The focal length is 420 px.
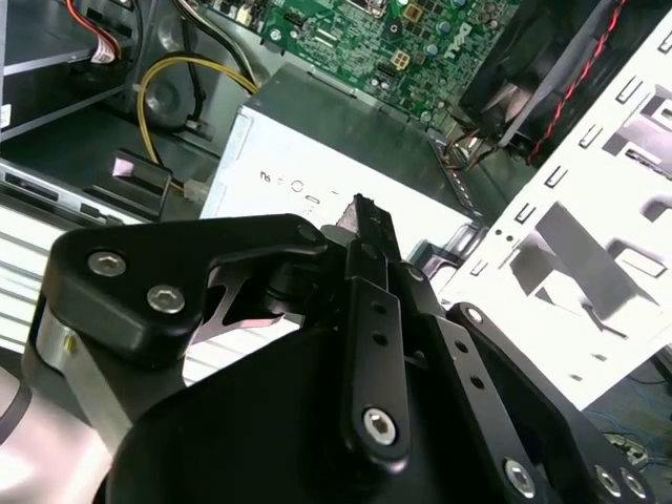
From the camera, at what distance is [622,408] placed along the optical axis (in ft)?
5.698

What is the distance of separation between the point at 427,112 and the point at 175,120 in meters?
0.210

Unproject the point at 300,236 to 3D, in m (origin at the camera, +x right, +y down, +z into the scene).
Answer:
(-0.009, -0.003, 0.111)

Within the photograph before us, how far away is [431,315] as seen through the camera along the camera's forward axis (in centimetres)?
10.1

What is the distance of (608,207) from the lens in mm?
378

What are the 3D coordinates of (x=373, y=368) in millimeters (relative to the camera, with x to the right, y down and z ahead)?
(7, 21, 73)

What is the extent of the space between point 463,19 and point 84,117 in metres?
0.288

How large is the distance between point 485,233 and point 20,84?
0.255 m

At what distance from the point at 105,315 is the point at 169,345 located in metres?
0.011

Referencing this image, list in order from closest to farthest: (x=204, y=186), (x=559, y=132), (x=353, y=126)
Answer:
1. (x=559, y=132)
2. (x=353, y=126)
3. (x=204, y=186)

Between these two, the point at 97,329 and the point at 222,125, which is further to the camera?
the point at 222,125

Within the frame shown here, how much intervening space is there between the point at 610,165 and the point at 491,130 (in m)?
0.197

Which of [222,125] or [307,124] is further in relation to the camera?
[222,125]

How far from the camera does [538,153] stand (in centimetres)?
19.9

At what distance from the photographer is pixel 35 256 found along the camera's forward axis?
0.766 ft

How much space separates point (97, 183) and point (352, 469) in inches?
8.60

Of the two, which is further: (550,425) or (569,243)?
(569,243)

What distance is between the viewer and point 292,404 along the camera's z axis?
0.070 metres

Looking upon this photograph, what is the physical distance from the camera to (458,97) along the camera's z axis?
1.064ft

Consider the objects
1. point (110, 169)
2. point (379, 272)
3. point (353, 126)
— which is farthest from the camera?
point (353, 126)

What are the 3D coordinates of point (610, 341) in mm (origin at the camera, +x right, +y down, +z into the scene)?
(317, 106, 473)

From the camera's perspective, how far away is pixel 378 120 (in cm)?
31.7

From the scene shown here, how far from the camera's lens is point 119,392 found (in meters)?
0.065
